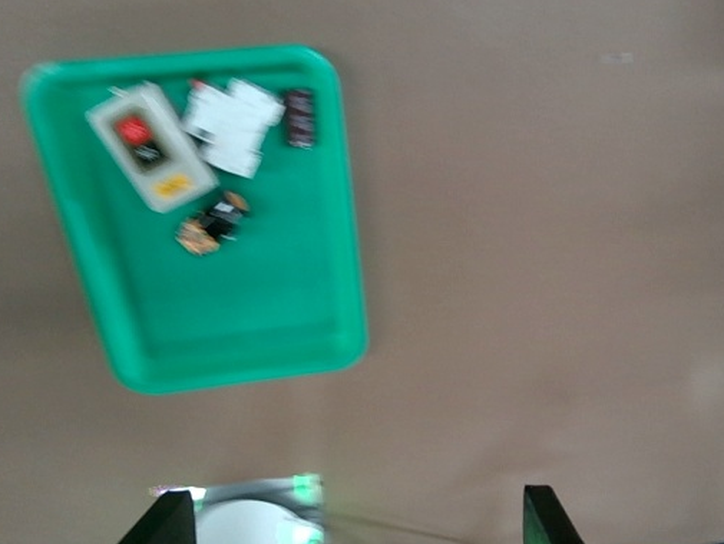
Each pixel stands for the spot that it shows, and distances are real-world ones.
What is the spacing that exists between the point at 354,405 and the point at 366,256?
19.4 centimetres

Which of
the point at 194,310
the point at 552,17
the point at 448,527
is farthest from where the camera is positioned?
the point at 448,527

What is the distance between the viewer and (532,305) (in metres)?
0.64

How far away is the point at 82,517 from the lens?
2.298 feet

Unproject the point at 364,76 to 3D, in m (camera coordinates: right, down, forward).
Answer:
(0.003, -0.183, 0.526)

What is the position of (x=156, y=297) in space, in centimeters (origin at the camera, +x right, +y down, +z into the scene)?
(-21.3, 2.7, 59.2)

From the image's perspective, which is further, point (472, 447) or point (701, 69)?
point (472, 447)

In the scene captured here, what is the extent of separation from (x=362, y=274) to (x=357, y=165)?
0.388ft

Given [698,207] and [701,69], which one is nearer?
[701,69]

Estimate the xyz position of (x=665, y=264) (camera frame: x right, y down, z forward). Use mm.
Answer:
(363, -9, 639)

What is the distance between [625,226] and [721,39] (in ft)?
0.68

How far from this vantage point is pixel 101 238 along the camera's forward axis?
55.1cm

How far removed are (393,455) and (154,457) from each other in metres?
0.29

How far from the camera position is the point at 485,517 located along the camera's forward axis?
2.536ft

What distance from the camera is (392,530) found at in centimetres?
76.4

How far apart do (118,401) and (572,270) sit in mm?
539

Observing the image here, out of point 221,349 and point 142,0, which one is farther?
point 221,349

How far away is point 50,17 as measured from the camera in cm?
48.6

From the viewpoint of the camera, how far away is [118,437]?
0.66 meters

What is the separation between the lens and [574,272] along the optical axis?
0.63 metres

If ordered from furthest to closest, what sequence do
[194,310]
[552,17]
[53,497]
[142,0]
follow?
[53,497] → [194,310] → [552,17] → [142,0]

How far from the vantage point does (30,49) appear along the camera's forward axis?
494 mm

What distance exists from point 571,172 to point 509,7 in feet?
0.58
